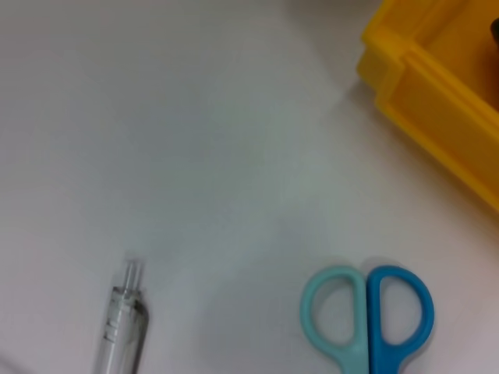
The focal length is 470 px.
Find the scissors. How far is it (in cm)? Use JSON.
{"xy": [368, 354], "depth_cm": 18.4}
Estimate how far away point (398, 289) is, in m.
0.191
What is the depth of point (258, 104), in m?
0.204
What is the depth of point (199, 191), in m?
0.197
